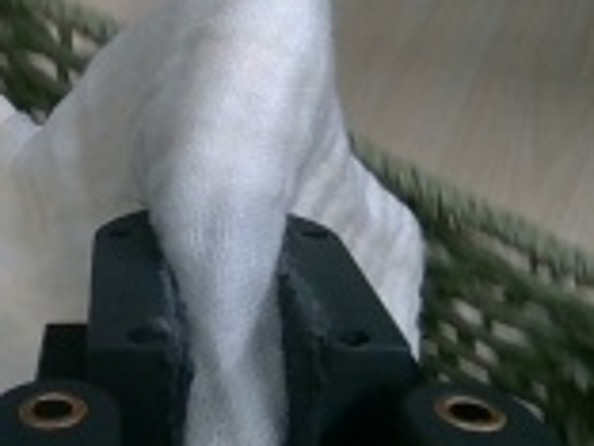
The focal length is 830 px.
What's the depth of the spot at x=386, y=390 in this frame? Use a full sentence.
Relative to the camera, the spot at x=386, y=390 sits at a depth of 8.0 cm.
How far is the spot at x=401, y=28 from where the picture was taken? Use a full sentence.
The distance between the lens and the spot at x=401, y=28 is 37.2 cm.
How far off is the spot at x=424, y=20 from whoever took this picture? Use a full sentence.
Looking through the camera, the spot at x=424, y=20 is about 37.9 cm away.
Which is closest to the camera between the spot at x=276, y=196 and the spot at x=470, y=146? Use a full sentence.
Comparing how far the spot at x=276, y=196 and the spot at x=470, y=146 are from the camera, the nearer is the spot at x=276, y=196.
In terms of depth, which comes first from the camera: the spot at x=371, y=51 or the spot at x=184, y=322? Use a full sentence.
In this photo, of the spot at x=371, y=51 and the spot at x=184, y=322, the one closer to the camera is the spot at x=184, y=322.
